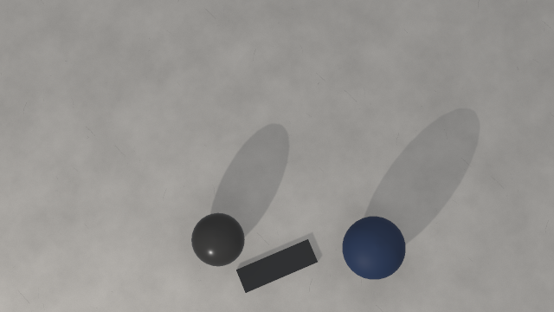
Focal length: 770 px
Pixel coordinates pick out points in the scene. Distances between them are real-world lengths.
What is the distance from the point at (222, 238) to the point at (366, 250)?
5.9 inches
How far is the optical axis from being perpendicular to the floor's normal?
80 deg
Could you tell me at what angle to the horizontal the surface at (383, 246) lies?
10 deg
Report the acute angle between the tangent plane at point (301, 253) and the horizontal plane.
0 deg
